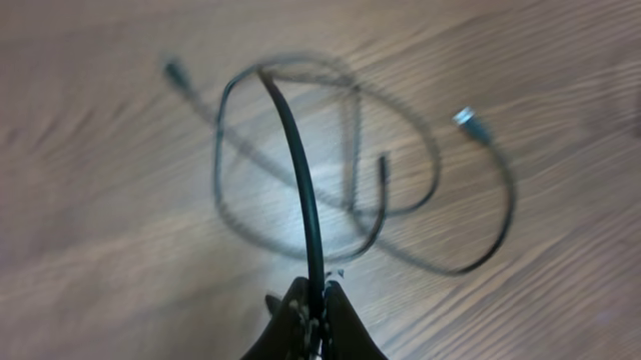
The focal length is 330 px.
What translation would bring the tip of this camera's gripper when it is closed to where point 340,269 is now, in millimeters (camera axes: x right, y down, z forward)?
(19, 52, 219)

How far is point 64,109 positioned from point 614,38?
670 millimetres

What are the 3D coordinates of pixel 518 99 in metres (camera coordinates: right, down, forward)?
(0.240, -0.099, 0.394)

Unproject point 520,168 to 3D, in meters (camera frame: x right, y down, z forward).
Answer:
(0.230, -0.014, 0.374)

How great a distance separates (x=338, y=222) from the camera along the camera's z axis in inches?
12.75

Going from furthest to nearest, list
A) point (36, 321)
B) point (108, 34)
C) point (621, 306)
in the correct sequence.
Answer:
1. point (621, 306)
2. point (108, 34)
3. point (36, 321)

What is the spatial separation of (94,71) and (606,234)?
0.58m

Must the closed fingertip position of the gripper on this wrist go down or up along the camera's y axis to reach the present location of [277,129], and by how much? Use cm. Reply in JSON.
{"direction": "up", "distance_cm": 8.6}

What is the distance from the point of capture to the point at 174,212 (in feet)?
0.98

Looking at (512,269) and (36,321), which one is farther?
(512,269)

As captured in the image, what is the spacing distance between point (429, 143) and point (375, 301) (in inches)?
7.01

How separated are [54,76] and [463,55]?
1.436 ft

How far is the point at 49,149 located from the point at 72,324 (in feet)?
0.51

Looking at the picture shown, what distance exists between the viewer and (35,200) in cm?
28.1

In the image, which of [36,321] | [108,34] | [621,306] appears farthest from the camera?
[621,306]

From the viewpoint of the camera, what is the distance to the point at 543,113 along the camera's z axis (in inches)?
15.59

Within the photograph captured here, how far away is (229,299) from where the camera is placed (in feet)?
0.96

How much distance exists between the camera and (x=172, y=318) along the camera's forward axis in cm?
28.0

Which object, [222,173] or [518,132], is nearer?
[222,173]

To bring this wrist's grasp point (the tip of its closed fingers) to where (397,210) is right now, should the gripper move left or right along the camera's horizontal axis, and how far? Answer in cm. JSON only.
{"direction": "right", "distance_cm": 7.9}

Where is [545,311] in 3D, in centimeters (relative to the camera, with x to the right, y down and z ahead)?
(23.9, 14.0, 34.4)

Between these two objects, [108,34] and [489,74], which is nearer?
[108,34]

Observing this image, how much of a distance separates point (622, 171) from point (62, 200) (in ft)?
2.01

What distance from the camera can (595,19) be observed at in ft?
1.46

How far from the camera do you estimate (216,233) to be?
0.30m

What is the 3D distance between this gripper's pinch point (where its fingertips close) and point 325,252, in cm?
22.3

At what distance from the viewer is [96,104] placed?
30.7 cm
